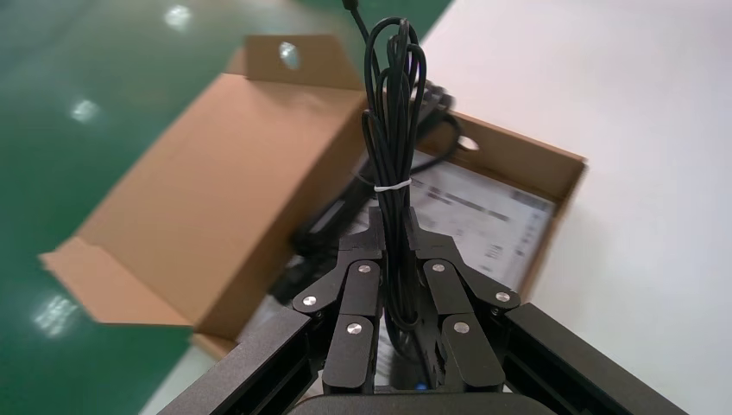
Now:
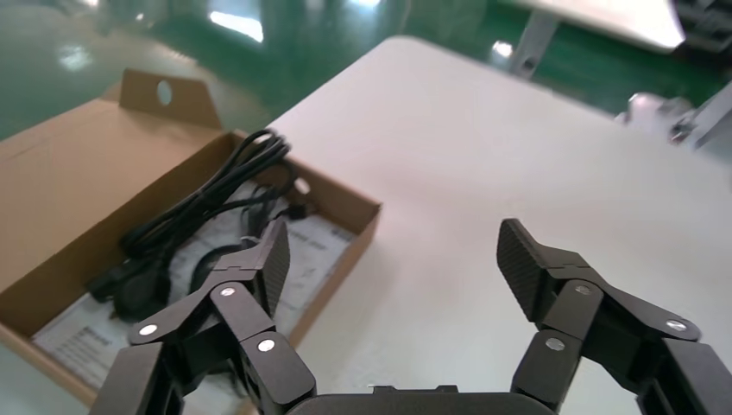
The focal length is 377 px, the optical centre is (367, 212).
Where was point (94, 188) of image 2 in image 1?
[251, 184]
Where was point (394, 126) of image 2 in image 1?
[562, 35]
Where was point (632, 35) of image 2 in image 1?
out of view
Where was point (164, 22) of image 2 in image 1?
out of view
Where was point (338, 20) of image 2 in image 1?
out of view
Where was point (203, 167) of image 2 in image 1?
[351, 138]
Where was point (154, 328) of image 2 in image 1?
on the gripper
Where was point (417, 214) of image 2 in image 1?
[620, 157]
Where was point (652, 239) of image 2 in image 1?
out of view
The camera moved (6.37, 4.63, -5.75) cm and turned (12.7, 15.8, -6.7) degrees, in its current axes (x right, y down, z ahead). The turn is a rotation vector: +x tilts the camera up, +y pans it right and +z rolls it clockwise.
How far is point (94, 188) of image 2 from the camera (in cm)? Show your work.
In image 1: (251, 184)
Lens distortion: small
Without the rotation = (251, 184) rotated by (-12.7, -15.8, 6.7) degrees = (122, 248)
Shift in y = 248 - 188 = 60 px
Pixels from centre = 248 - 212 = 36 px
Depth = (focal length * move down - pixels from centre * move ahead) / shift = (377 * 4.63 - 36 * (-5.75)) / 60 = (1745.51 - (-207)) / 60 = 1952.51 / 60 = 32.5 cm
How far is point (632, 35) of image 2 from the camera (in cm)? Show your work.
In image 1: out of view, so can't triangulate
Depth: about 90.5 cm
